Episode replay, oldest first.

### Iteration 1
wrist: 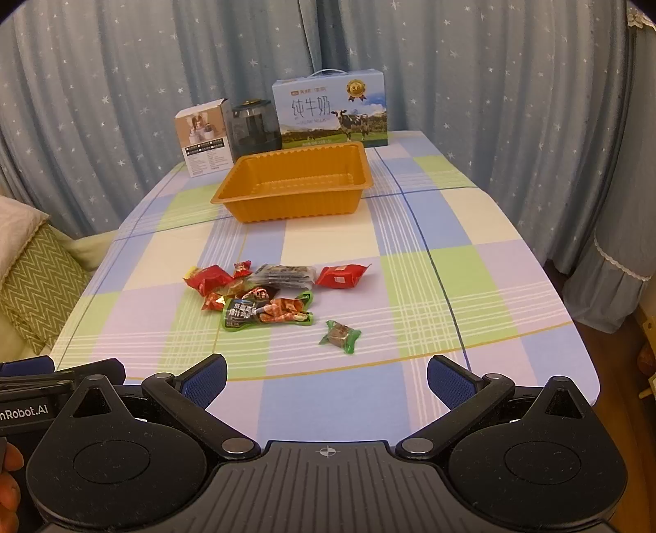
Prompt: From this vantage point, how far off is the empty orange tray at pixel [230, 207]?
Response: I'd say 506 mm.

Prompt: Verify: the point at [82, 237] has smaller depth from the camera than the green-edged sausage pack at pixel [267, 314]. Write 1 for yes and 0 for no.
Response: 0

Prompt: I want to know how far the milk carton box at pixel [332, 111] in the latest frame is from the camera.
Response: The milk carton box at pixel [332, 111] in the latest frame sits about 677 mm away.

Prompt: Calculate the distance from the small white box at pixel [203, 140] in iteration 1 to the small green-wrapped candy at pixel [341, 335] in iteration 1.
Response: About 662 mm, straight-line.


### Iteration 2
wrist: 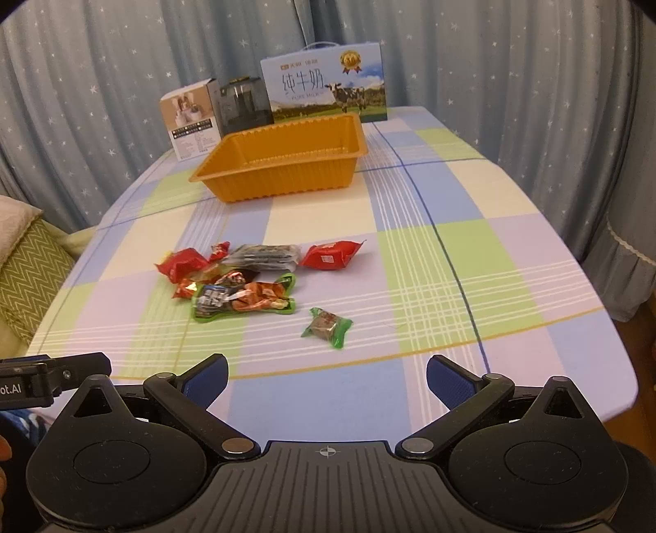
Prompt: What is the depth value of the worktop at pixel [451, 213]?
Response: Maybe 377 mm.

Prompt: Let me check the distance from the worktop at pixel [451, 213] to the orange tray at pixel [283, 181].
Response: Somewhere around 244 mm.

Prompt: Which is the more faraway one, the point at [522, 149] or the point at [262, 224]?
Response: My answer is the point at [522, 149].

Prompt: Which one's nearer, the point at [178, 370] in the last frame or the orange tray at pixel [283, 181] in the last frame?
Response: the point at [178, 370] in the last frame


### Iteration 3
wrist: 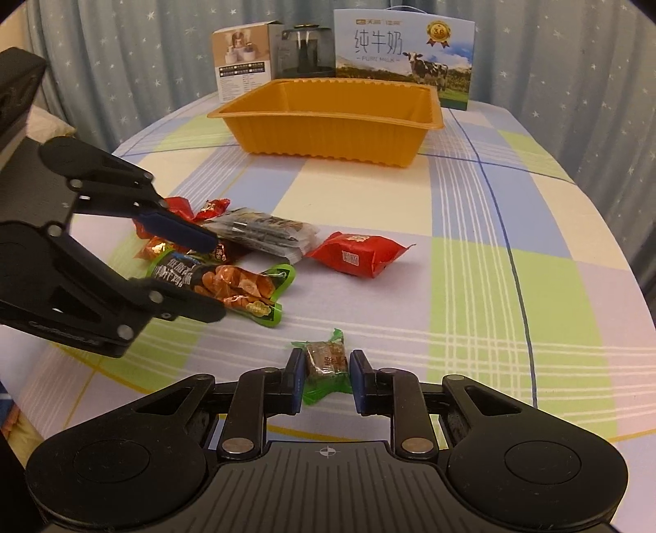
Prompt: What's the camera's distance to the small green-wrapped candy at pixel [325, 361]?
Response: It's about 140 mm away.

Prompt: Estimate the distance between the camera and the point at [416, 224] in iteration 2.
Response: Looks like 371 mm.

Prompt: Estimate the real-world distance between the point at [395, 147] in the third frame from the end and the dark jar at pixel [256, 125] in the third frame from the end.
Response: Roughly 364 mm.


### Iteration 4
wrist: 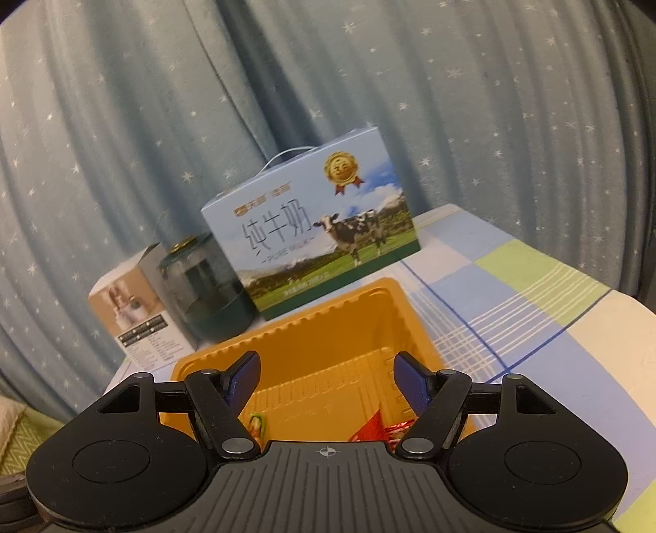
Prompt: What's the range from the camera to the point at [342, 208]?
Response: About 423 mm.

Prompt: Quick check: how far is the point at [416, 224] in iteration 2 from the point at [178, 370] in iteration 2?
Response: roughly 323 mm


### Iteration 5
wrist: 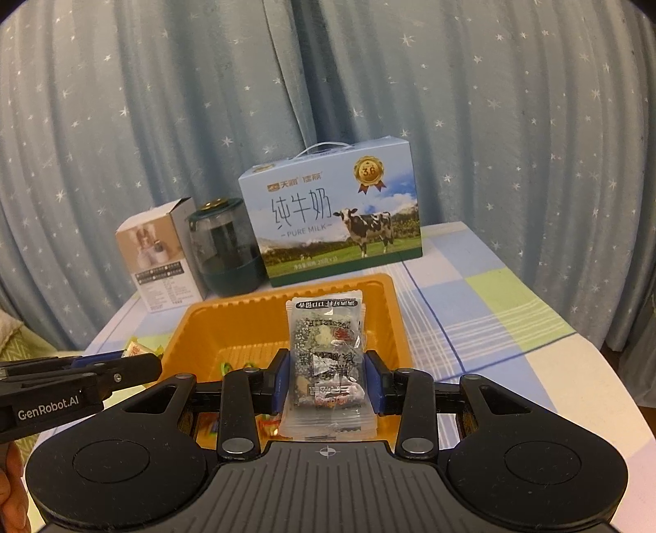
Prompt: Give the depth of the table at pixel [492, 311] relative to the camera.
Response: Roughly 360 mm.

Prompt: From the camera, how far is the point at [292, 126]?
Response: Depth: 543 mm.

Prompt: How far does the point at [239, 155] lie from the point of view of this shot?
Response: Roughly 676 mm.


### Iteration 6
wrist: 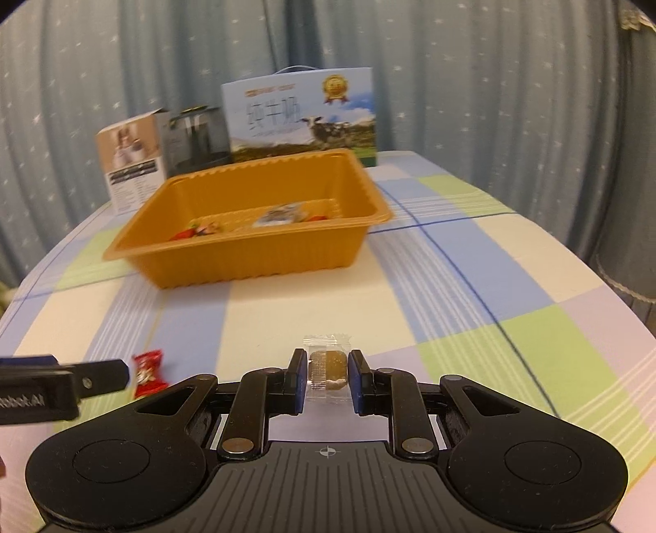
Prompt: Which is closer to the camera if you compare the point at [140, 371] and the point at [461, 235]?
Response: The point at [140, 371] is nearer.

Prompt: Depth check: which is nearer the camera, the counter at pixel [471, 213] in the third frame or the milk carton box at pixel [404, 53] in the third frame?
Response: I'd say the counter.

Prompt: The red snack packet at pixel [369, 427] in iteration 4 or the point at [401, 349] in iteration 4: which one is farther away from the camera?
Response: The point at [401, 349] in iteration 4.

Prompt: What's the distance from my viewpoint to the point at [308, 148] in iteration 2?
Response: That's 558 mm.

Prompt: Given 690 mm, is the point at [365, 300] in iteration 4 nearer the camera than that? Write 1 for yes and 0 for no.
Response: 1

